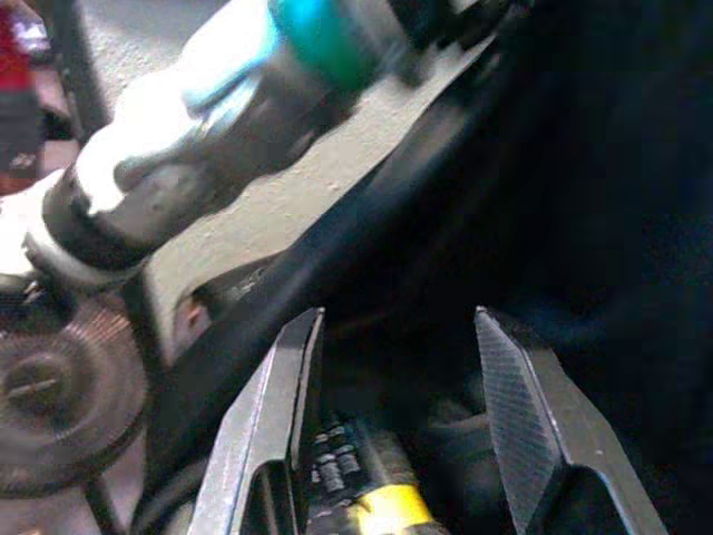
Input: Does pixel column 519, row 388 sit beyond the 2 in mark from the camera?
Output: Yes.
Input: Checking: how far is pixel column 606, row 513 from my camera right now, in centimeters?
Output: Close to 6.1 cm.
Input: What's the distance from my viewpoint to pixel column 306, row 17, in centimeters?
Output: Close to 14.5 cm.
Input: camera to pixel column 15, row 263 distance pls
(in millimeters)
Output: That's 203 mm.
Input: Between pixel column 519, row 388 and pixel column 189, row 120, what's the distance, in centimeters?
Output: 15.0 cm
